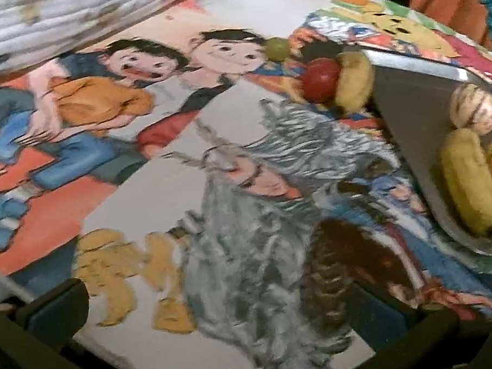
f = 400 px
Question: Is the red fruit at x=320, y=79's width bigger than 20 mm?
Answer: yes

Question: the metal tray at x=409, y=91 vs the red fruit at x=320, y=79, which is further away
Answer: metal tray

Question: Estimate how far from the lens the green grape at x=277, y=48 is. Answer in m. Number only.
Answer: 0.377

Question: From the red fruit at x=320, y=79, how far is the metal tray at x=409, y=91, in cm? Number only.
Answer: 13.8

